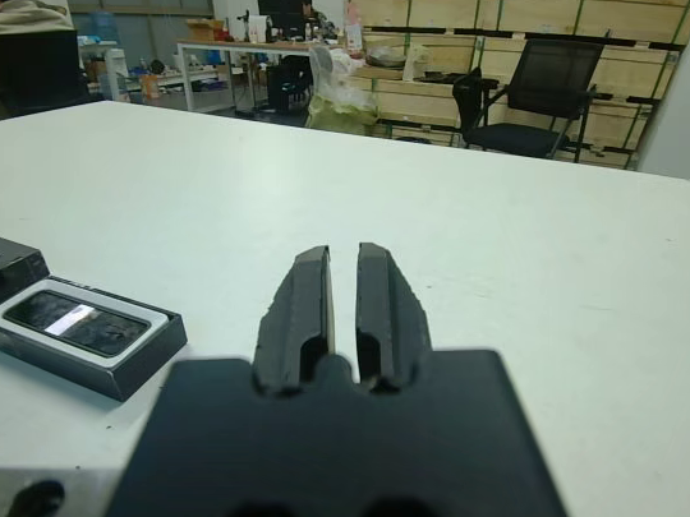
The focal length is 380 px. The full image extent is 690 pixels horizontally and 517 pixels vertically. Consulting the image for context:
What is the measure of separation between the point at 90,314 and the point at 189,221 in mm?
169

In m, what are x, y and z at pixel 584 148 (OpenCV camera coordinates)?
(1.520, -0.697, 2.424)

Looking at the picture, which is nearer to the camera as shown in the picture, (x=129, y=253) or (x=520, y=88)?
(x=129, y=253)

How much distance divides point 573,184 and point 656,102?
7.880 ft

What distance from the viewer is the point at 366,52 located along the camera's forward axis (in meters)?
2.984

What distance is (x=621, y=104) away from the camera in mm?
2254

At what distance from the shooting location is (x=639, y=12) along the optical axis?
2064 millimetres

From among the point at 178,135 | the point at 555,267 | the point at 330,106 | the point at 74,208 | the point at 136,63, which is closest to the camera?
the point at 555,267

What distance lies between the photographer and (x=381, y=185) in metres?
0.468

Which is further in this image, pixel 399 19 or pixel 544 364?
pixel 399 19

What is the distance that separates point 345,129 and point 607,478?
2.568 metres

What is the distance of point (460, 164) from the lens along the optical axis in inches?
21.45

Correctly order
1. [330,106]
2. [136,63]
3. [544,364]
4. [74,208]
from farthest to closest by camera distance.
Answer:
[136,63]
[330,106]
[74,208]
[544,364]

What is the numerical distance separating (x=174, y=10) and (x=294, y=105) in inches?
90.32

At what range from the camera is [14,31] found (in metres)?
1.713

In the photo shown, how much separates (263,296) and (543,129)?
2521 millimetres

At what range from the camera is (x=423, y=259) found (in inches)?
12.52

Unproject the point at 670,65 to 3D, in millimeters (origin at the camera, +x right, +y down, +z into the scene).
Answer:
(1798, -1068, 2083)

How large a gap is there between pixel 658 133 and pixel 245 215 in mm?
2623

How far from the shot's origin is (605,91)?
7.442 ft

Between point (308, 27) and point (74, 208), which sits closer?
point (74, 208)

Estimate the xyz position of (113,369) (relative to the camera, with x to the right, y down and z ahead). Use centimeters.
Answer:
(-11.2, 5.4, 18.1)

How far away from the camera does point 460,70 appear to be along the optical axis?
8.998ft
